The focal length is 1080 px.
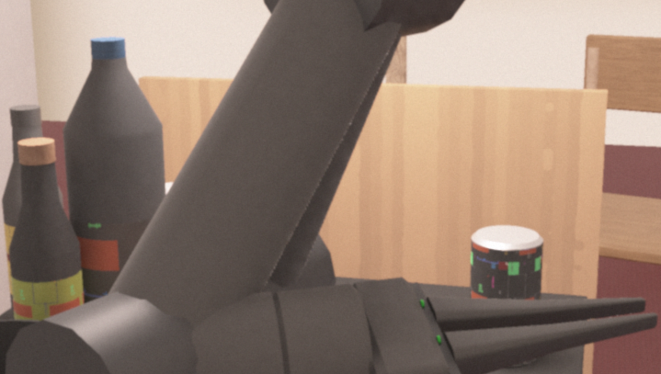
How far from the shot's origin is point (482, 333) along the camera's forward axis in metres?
0.552

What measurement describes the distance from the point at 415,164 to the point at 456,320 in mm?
862

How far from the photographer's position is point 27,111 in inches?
41.43

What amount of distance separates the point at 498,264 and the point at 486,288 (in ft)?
0.089

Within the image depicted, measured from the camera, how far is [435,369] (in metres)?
0.519

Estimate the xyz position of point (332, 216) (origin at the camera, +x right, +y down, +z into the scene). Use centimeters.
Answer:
(0.2, 4.0, 147.1)

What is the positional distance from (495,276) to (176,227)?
505mm

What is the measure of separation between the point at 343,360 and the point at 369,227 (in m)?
0.940

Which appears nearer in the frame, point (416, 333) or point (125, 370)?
point (125, 370)

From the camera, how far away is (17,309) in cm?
92.5

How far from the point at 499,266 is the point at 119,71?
382 millimetres

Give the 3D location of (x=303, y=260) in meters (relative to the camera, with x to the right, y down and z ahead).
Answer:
(-0.018, 0.049, 0.724)

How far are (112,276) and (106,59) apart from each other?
190mm

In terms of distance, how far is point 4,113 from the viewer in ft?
7.113

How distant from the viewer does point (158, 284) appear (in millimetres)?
527

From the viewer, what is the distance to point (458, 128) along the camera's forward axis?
1.397 metres

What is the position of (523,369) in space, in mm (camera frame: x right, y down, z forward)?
(180, 170, 1008)

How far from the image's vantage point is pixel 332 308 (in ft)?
1.753

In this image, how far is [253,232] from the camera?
0.545 m
